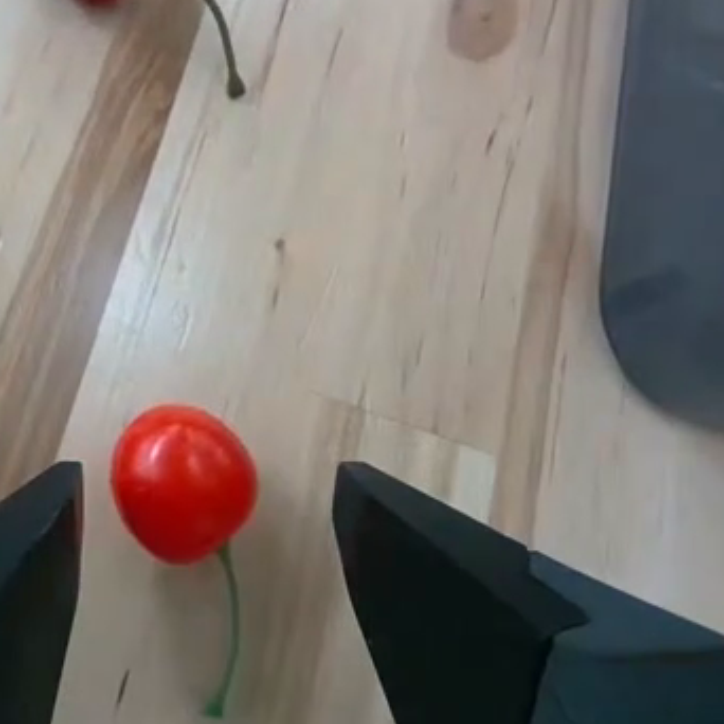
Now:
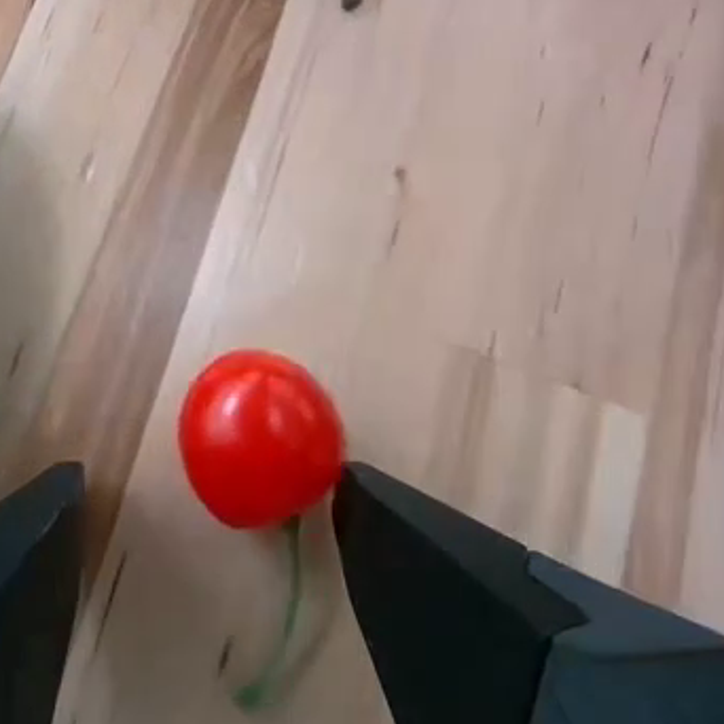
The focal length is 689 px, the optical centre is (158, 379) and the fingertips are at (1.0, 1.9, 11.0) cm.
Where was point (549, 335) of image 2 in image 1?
[410, 387]
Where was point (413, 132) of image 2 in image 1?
[292, 207]
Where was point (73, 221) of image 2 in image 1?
out of view
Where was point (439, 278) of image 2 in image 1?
[315, 337]
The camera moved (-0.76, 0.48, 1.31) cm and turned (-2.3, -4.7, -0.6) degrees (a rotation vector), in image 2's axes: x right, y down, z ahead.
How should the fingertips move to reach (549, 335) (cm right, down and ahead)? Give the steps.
Same point in image 1: (410, 387)
Lens distortion: small
Corrected for the turn = (410, 387) rotated by (2.3, 4.7, 0.6) degrees = (476, 362)
Disparity in x = 476 - 549 = -73 px
Pixels from centre = 476 - 158 = 318 px
Depth = (focal length * move right - pixels from centre * move ahead) / disparity = (689 * (-0.76) - 318 * 1.31) / (-73) = (-523.64 - 416.58) / (-73) = -940.22 / (-73) = 12.9 cm
Right of the camera = (x - centre x) * depth / focal length = (549 - 158) * 12.9 / 689 = 7.3 cm
Down from the camera = (y - centre y) * depth / focal length = (335 - 379) * 12.9 / 689 = -0.8 cm
Offset = (right, down, depth) - fingertips = (7.3, -0.8, 12.9) - (1.0, 1.9, 11.0) = (6.3, -2.7, 1.9) cm
If I closed now, would that point be between the fingertips? no
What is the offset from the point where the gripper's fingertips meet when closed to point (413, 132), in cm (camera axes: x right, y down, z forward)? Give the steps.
Same point in image 1: (292, 207)
Lens distortion: small
Corrected for the turn = (292, 207) rotated by (2.3, 4.7, 0.6) degrees = (356, 175)
Disparity in x = 356 - 413 = -57 px
Pixels from centre = 356 - 158 = 198 px
Depth = (focal length * move right - pixels from centre * move ahead) / disparity = (689 * (-0.76) - 198 * 1.31) / (-57) = (-523.64 - 259.38) / (-57) = -783.02 / (-57) = 13.7 cm
Right of the camera = (x - centre x) * depth / focal length = (413 - 158) * 13.7 / 689 = 5.1 cm
Down from the camera = (y - centre y) * depth / focal length = (132 - 379) * 13.7 / 689 = -4.9 cm
Offset = (right, down, depth) - fingertips = (5.1, -4.9, 13.7) - (1.0, 1.9, 11.0) = (4.1, -6.8, 2.7) cm
If I closed now, would that point be between the fingertips? no
